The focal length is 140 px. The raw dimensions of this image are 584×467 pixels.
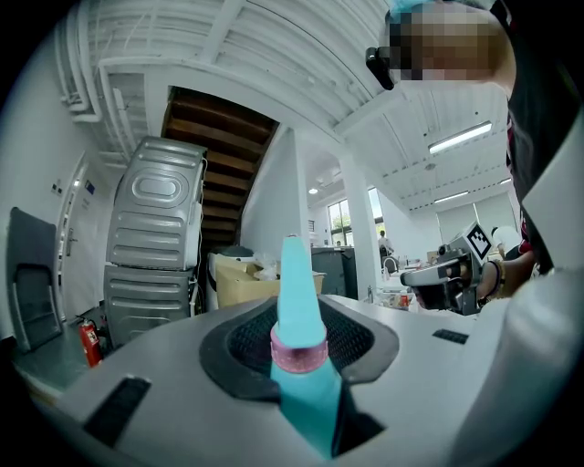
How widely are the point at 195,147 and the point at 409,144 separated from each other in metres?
2.979

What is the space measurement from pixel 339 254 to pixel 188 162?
5.507 ft

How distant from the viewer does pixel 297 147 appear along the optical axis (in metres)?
1.348

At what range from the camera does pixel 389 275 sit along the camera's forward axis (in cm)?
187.3

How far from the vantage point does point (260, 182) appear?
202.4 centimetres

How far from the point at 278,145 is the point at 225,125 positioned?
71.2 centimetres

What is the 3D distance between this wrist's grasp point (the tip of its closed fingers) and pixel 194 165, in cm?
104.2

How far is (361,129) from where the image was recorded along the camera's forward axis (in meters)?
1.594

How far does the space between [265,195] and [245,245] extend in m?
0.980

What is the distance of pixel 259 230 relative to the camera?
184.7 cm

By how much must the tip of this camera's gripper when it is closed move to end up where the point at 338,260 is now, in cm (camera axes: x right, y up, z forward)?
(52.6, -28.7, 142.4)

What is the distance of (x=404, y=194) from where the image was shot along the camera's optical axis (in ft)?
11.705

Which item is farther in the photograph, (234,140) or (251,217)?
(251,217)

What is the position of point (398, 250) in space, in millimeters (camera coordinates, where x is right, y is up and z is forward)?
(4313, -788, 4815)

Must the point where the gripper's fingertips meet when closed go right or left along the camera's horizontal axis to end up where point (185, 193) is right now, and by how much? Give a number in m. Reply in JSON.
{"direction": "left", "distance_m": 0.662}

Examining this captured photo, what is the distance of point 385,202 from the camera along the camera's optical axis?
5.200 m

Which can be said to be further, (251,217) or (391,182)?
(391,182)

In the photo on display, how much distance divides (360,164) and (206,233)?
2722 mm

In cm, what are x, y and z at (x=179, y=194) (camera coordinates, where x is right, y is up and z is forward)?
(-68.3, 22.0, 67.5)

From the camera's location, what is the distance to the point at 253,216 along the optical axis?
209.7 centimetres

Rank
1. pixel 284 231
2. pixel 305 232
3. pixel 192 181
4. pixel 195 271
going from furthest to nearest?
pixel 284 231 → pixel 305 232 → pixel 195 271 → pixel 192 181

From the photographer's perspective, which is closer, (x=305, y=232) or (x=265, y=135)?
(x=305, y=232)

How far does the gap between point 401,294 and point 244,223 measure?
2.481 m

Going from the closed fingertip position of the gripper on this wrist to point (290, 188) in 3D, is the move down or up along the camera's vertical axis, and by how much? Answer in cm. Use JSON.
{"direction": "up", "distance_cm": 48.2}

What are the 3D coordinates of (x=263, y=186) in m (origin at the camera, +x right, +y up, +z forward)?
(-0.428, 0.645, 1.903)

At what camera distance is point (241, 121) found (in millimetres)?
1236

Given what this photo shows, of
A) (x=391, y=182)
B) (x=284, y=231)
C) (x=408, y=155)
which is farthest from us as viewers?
(x=391, y=182)
